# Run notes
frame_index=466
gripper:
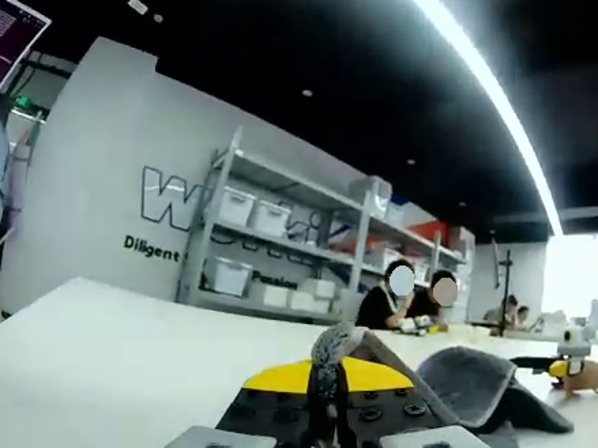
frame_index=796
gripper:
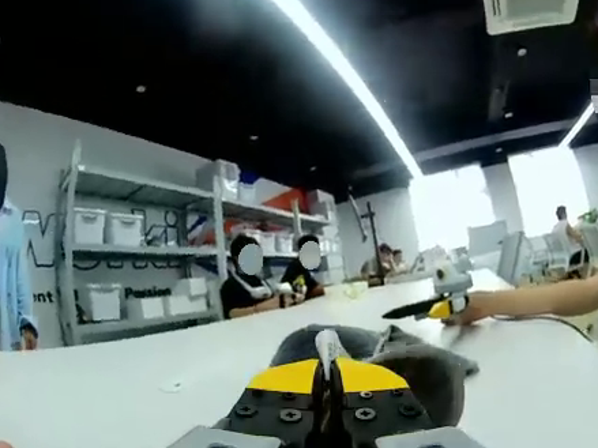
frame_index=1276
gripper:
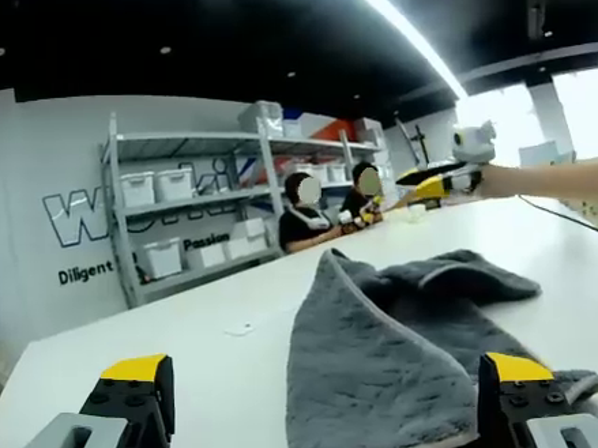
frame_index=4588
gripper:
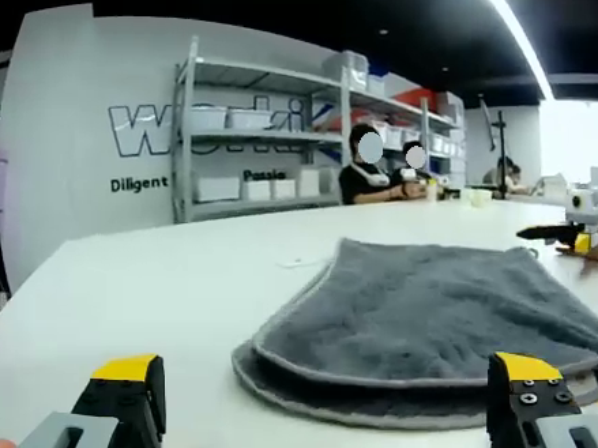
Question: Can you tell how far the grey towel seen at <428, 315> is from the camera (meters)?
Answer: 0.2 m

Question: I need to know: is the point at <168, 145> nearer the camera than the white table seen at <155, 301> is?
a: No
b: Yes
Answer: a

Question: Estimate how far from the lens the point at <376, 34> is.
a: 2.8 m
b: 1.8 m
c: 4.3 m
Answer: a

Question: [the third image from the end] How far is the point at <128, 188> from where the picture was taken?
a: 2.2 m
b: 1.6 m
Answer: a

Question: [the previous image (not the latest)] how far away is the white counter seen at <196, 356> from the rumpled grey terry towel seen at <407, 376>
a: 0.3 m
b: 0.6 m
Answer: a

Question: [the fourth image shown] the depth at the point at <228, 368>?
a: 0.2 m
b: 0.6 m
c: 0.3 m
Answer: a

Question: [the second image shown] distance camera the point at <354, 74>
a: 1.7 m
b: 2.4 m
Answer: b

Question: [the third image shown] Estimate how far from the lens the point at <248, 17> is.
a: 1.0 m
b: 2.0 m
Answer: b

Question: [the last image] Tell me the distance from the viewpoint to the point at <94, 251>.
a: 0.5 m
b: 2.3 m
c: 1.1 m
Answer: a

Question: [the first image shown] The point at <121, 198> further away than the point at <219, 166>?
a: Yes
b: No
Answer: b

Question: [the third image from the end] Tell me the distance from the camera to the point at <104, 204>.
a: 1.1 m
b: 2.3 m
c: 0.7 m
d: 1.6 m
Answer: b

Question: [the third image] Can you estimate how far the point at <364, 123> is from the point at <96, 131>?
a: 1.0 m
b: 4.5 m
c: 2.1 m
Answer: b

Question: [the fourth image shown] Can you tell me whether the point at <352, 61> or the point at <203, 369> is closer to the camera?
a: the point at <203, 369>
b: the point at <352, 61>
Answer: a

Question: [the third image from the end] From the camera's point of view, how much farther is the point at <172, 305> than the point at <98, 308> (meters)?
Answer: 0.5 m

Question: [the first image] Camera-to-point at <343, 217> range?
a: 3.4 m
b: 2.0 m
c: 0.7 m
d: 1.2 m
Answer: a

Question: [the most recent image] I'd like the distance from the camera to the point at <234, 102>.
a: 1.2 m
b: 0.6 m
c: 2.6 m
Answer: c

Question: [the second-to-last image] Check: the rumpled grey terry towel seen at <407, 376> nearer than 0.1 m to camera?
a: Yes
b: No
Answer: b

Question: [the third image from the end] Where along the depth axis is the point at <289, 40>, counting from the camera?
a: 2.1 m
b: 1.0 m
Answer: a

